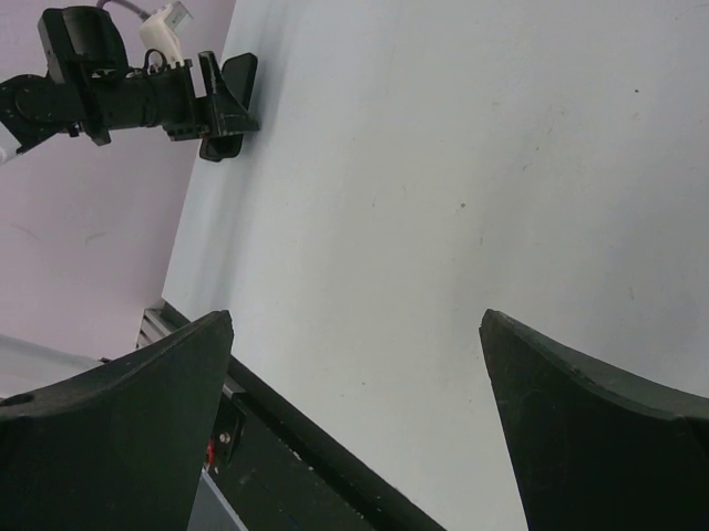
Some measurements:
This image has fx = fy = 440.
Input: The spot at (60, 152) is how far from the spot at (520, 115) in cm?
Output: I'd say 69.8 centimetres.
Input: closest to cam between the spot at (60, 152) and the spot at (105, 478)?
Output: The nearer one is the spot at (105, 478).
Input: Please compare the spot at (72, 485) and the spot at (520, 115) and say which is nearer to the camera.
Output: Going with the spot at (72, 485).
